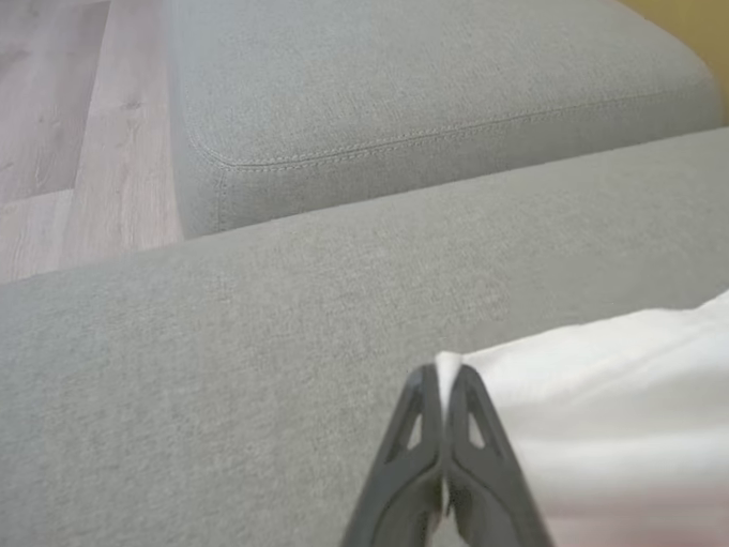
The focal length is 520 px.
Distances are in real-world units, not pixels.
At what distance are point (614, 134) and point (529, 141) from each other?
9.3 centimetres

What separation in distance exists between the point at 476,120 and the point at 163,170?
795 mm

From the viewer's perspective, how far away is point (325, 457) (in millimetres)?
192

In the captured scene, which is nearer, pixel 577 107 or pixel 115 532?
pixel 115 532

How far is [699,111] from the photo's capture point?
0.52m

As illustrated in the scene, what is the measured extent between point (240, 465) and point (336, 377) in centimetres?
5.1

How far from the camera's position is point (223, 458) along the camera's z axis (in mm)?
198

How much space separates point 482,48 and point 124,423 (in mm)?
462

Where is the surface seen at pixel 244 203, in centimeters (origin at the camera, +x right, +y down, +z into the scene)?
(-9.7, -5.6, 45.8)

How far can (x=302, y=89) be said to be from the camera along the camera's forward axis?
492mm

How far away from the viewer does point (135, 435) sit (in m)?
0.21

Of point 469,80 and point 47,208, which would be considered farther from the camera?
point 47,208

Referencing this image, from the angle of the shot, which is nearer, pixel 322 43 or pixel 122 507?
pixel 122 507

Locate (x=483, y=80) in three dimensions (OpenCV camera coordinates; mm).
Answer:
(110, -177, 492)

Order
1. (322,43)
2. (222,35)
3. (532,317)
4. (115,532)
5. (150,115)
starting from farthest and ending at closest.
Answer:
(150,115) > (222,35) > (322,43) > (532,317) > (115,532)

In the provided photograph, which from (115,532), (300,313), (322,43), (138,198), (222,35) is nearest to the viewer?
(115,532)

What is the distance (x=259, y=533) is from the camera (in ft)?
0.57

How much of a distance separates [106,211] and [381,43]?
685mm

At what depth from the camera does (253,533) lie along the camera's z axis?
174 mm

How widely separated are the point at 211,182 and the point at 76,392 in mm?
265

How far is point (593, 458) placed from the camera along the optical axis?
133mm

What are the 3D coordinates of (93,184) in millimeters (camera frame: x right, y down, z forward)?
(-509, -164, 1092)

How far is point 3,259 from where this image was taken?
3.085 ft
